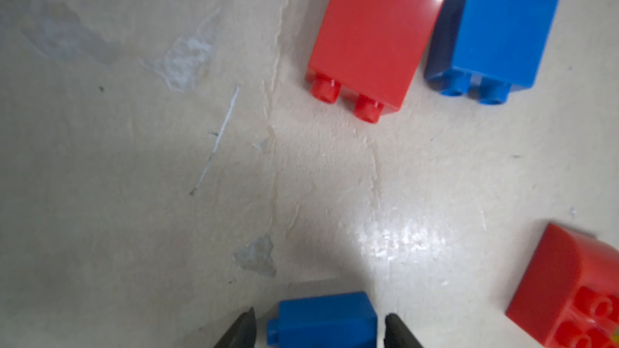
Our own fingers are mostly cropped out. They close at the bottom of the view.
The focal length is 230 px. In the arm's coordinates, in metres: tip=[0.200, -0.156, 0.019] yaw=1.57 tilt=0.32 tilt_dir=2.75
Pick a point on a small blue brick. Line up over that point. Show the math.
Small blue brick: at (326, 344)
Going straight down, the gripper lands at: (319, 330)
Gap right in the image ≈ 0.002 m
Gap up in the image ≈ -0.003 m
Image right, in the arm's axes = (cos(yaw), sin(yaw)) = (cos(1.57), sin(1.57)) = (0.001, 1.000)
Image up, in the arm's axes = (-sin(yaw), cos(yaw)) = (-1.000, 0.001)
Move = gap right × image right + gap up × image up = 0.002 × (0.001, 1.000) + (-0.003) × (-1.000, 0.001) = (0.003, 0.002) m
Goal = tip + move = (0.200, -0.156) + (0.003, 0.002) = (0.203, -0.154) m
Length of the move = √(0.003² + 0.002²) = 0.004 m
Lined up before the move (within 0.02 m)? 0.004 < 0.02, so yes
